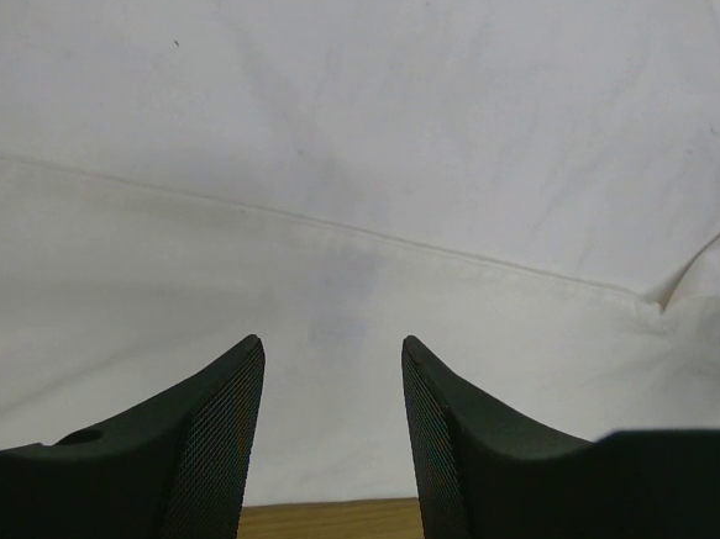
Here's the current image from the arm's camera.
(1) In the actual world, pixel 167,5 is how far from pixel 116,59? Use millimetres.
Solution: 29 mm
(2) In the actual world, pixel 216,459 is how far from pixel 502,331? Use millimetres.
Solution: 211 mm
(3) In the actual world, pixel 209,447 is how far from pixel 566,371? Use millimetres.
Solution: 264 mm
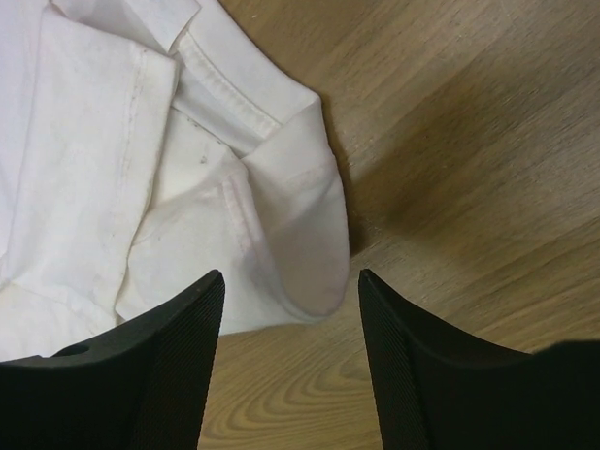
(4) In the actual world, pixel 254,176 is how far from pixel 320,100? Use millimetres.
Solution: 43 mm
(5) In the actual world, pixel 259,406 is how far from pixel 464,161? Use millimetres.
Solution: 191 mm
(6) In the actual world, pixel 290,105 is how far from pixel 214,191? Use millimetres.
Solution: 50 mm
